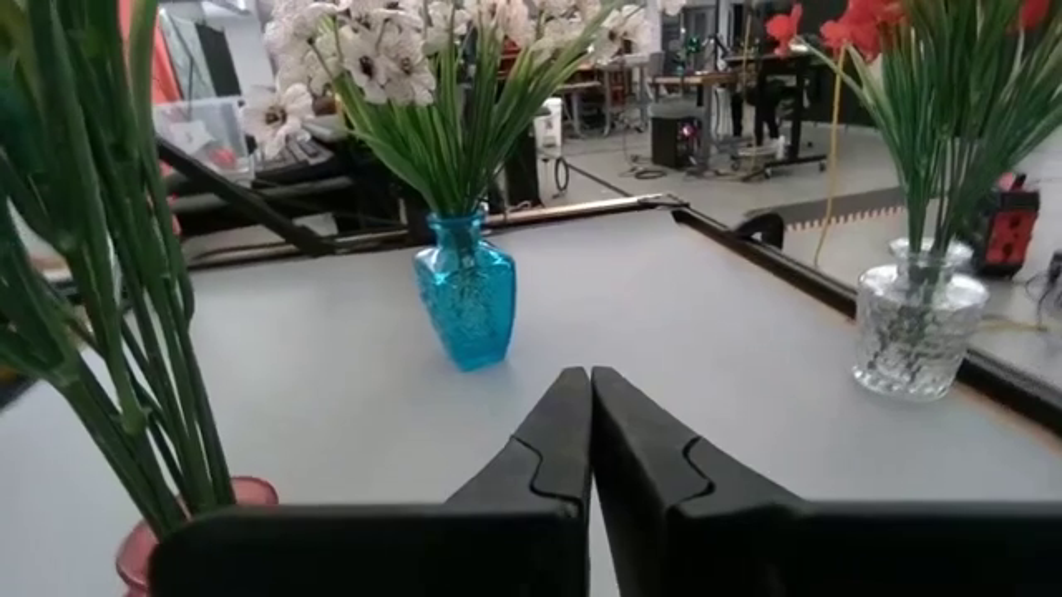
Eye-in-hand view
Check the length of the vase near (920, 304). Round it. 11 cm
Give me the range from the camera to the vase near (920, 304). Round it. 35 cm
